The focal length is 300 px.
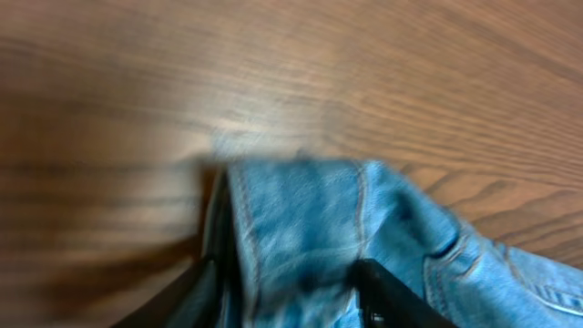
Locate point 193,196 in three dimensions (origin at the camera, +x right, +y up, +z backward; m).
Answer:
(-0.036, -0.011, -0.107)

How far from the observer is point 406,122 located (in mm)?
152

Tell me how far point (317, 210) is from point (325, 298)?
28mm

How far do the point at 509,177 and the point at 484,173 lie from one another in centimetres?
2.8

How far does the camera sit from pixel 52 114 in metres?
0.089

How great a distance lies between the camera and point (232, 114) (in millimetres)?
113

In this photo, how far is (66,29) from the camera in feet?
0.294

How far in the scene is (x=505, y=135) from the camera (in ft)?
0.625

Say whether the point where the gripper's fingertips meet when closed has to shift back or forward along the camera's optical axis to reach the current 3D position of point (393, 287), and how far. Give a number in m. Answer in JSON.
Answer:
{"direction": "back", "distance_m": 0.024}

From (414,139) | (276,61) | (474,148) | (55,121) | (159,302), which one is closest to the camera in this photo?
(159,302)

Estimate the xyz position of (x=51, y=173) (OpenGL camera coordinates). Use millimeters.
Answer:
(-73, -3, -89)

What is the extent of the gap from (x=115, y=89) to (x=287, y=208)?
0.068 m

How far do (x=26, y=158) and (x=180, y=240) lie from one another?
2.04 inches

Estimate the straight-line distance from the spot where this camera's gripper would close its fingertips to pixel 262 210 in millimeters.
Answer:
21

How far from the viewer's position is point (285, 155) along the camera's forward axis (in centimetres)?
12.3

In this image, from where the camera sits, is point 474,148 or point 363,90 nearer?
point 363,90

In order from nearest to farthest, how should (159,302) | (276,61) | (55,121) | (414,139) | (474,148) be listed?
(159,302), (55,121), (276,61), (414,139), (474,148)

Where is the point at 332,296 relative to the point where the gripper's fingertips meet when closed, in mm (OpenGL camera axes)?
(14, -9, -1)

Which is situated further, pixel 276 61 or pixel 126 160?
pixel 276 61

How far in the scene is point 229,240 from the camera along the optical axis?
0.096 metres

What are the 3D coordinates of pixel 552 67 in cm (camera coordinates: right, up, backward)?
(18.9, 7.1, -21.3)

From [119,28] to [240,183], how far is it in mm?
64

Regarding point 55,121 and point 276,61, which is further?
point 276,61

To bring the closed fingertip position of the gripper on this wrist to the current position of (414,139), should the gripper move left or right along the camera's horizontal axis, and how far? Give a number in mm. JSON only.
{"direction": "right", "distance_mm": 64}

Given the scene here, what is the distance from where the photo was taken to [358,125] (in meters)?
0.139

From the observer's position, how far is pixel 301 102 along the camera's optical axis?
12.5 centimetres

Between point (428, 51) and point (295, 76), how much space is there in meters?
0.083
